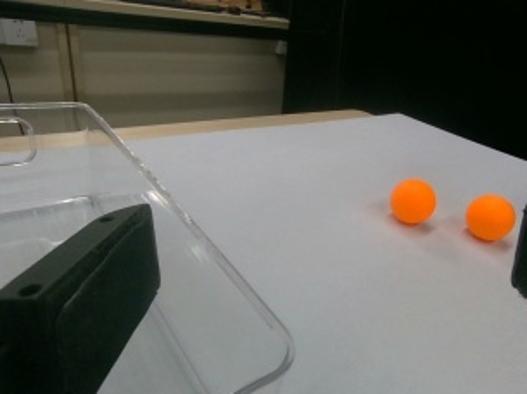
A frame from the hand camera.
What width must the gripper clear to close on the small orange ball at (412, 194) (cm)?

3.6 cm.

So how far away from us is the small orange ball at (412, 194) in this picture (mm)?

321 mm.

